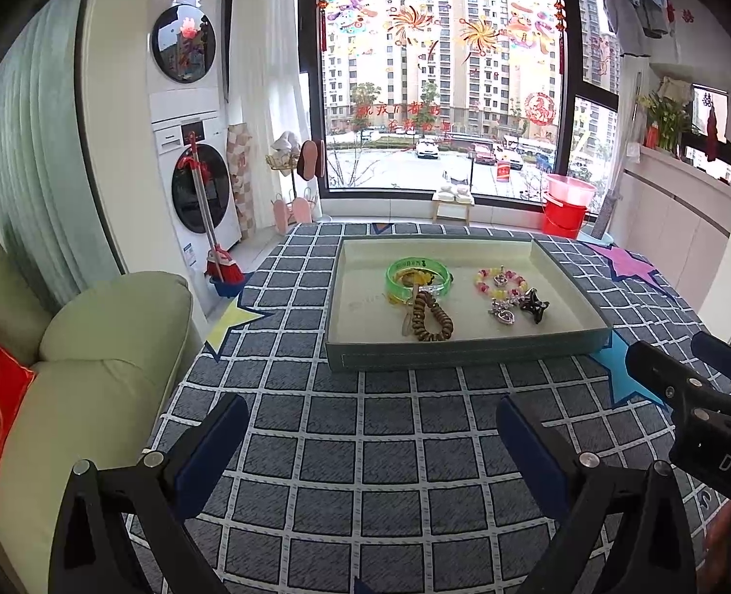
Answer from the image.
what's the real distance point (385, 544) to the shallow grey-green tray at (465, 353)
roughly 161 mm
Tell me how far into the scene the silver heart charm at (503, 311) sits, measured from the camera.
roughly 300 mm
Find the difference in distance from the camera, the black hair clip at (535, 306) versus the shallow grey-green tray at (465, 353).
roughly 54 mm
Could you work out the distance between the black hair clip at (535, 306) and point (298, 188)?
roughly 1812 mm
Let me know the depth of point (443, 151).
roughly 1842 mm
